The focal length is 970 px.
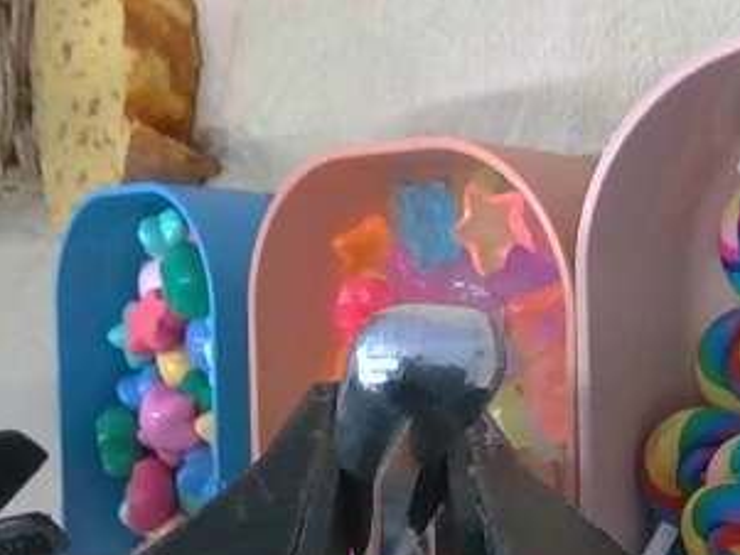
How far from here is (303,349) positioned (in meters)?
0.256

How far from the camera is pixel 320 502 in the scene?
96 mm

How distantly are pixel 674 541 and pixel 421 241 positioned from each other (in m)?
0.097

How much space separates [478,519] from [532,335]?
0.117m

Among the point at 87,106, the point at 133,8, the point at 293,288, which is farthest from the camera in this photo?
the point at 87,106

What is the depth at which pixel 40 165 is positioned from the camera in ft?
1.353

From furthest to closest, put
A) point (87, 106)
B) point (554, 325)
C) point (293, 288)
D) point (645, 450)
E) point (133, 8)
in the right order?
point (87, 106)
point (133, 8)
point (293, 288)
point (554, 325)
point (645, 450)

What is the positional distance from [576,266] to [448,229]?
63 mm

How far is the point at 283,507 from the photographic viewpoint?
0.310 feet

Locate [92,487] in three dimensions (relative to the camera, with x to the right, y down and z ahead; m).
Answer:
(-0.096, 0.073, 0.338)

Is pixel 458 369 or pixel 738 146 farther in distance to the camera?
pixel 738 146

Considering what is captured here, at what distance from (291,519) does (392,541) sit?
0.037 m

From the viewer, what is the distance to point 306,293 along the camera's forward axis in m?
0.253

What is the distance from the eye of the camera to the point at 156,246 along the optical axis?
323mm

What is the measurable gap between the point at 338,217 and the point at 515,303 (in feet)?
0.187

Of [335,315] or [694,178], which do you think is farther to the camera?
[335,315]

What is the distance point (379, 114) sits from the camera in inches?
10.75

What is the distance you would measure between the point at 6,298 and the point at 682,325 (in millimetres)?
379

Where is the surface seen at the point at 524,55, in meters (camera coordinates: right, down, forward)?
(0.038, -0.054, 0.234)

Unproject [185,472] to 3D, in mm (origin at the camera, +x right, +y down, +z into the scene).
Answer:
(-59, 63, 311)

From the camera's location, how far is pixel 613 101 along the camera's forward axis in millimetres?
215

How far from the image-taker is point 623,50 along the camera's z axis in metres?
0.213

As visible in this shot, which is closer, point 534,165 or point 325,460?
point 325,460
